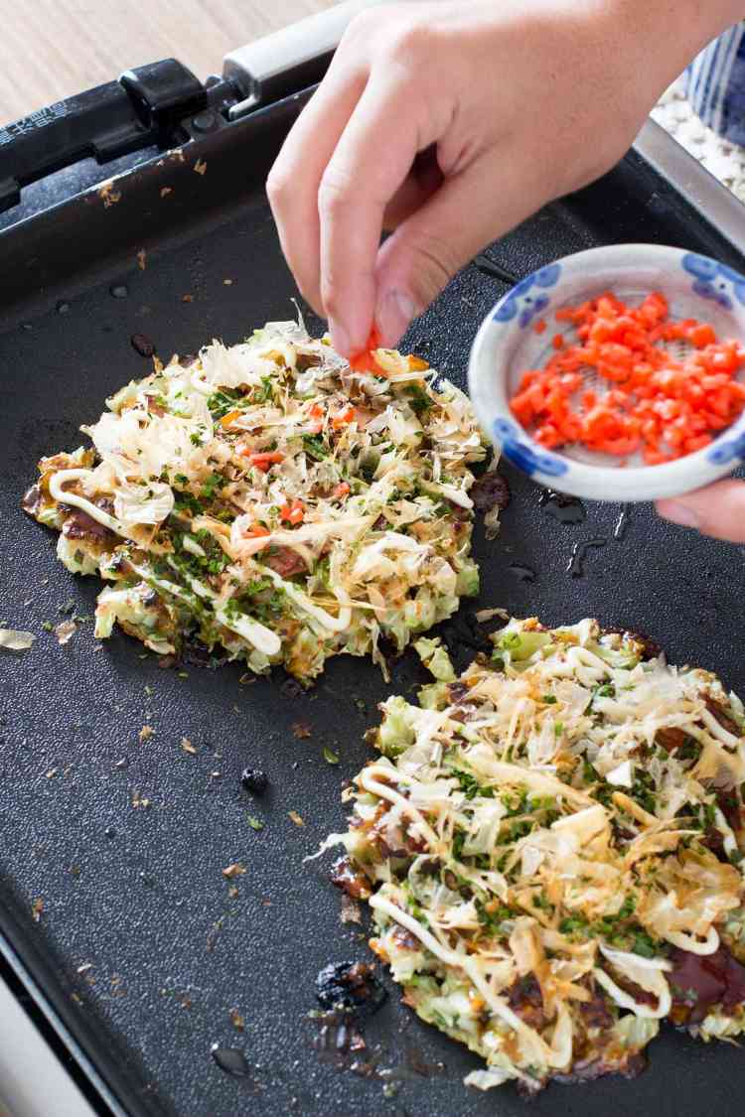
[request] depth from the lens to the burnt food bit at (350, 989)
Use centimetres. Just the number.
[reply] 56
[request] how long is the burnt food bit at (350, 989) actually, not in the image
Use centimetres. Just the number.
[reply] 2
